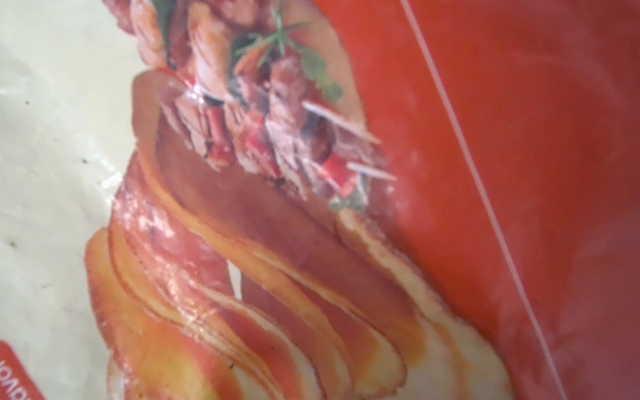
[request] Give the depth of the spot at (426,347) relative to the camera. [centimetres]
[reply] 10.2 cm
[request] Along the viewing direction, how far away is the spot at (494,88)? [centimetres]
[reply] 8.8 cm
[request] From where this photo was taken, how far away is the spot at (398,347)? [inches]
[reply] 4.0 in
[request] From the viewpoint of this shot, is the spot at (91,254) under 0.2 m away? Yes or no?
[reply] Yes
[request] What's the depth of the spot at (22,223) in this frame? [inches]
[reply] 3.5 in
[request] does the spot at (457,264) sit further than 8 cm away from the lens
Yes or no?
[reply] Yes
